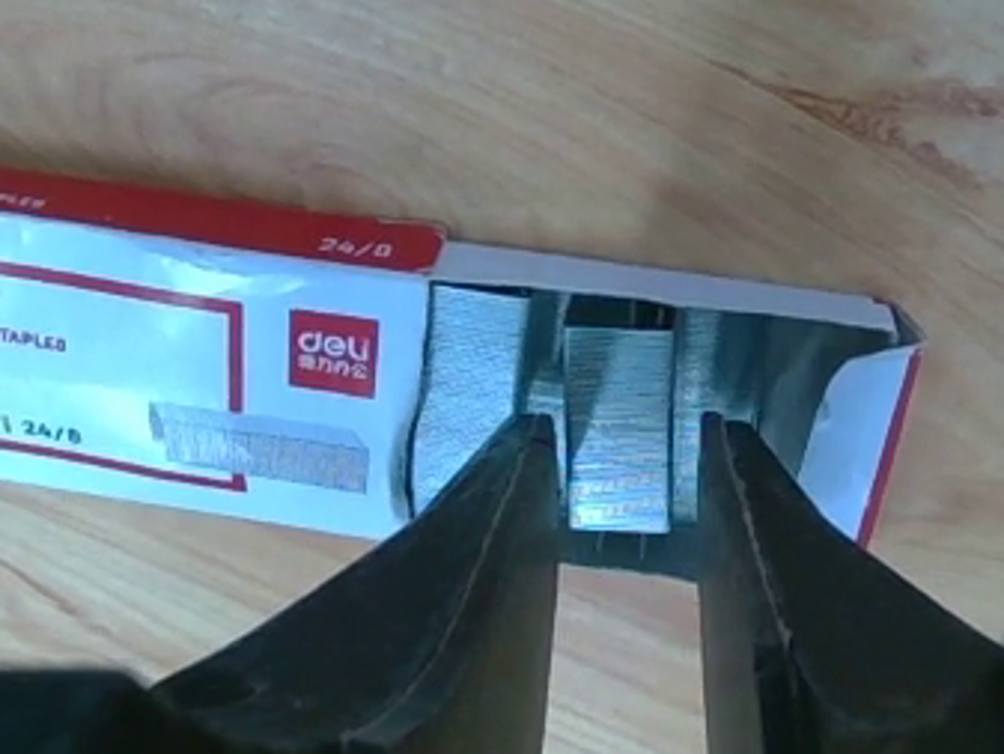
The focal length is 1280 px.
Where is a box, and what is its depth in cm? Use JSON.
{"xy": [221, 356], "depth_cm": 14.4}
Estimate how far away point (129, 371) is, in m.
0.15
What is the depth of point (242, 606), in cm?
18.1
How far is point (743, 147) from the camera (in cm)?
14.0
